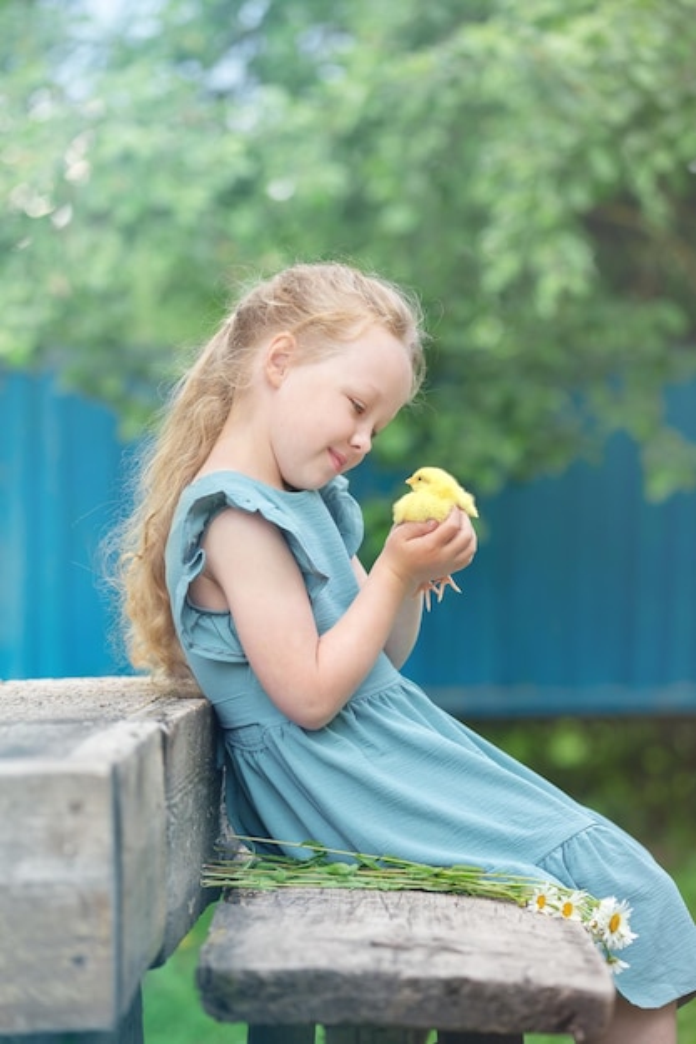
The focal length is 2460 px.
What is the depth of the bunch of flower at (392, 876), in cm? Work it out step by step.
Endpoints: (216, 854), (634, 939)
Actual size ≈ 38.8 cm
Apparent size = √((634 − 216)² + (939 − 854)²) = 427 px
Depth = focal length × actual size ÷ apparent size = 2460 × 38.8 ÷ 427 = 223.5 cm
